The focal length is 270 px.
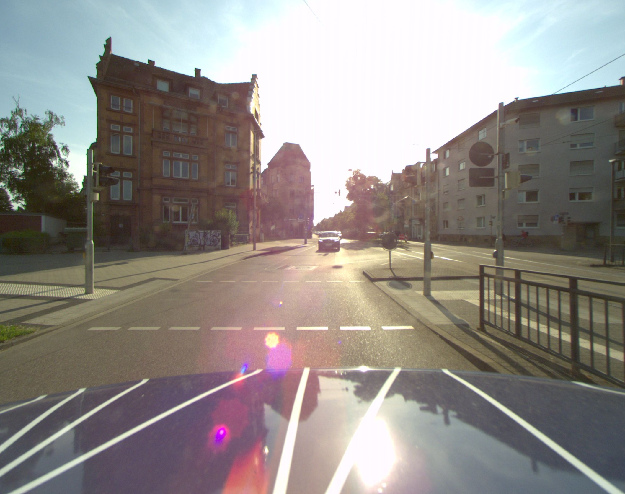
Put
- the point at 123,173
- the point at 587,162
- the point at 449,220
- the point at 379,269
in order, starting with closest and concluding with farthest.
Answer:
the point at 379,269, the point at 123,173, the point at 587,162, the point at 449,220

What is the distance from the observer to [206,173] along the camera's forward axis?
22540 mm

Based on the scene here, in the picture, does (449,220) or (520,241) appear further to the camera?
(449,220)

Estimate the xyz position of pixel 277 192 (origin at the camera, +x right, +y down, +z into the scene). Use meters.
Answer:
(-7.94, -12.21, 59.03)

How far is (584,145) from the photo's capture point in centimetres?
2902

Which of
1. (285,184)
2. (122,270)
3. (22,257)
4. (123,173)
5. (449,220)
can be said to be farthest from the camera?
(285,184)

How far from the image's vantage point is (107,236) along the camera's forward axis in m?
20.8

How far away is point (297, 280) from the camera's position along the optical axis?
9.42 meters

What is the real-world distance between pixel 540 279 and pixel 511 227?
86.2 feet

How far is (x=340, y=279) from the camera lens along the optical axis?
1016 centimetres

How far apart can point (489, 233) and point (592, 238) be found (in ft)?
30.7

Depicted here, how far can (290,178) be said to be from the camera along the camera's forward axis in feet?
190

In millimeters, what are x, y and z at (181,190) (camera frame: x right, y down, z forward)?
(-10802, -4624, 21531)

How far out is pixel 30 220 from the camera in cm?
1829

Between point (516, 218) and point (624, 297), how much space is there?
28.7 meters

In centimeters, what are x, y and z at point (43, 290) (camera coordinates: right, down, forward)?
(-717, 114, 707)

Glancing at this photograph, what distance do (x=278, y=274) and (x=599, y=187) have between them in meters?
37.1

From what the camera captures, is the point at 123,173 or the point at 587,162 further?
the point at 587,162

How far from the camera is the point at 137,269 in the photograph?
10.6 metres

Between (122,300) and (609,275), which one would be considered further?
(609,275)

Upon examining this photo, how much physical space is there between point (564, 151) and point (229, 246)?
36.6 meters

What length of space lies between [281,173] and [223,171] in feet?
111

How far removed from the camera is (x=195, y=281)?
9256mm
